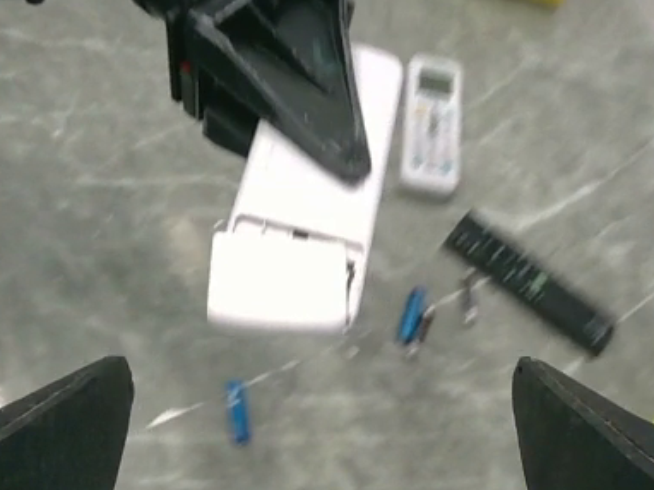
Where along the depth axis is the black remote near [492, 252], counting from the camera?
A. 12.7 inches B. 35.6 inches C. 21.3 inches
C
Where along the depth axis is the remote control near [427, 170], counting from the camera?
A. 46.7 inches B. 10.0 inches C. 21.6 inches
C
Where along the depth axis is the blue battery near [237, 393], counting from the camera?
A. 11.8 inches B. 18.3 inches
B
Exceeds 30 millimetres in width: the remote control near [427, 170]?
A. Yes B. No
A
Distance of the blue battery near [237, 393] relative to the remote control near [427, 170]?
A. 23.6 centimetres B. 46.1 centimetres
A
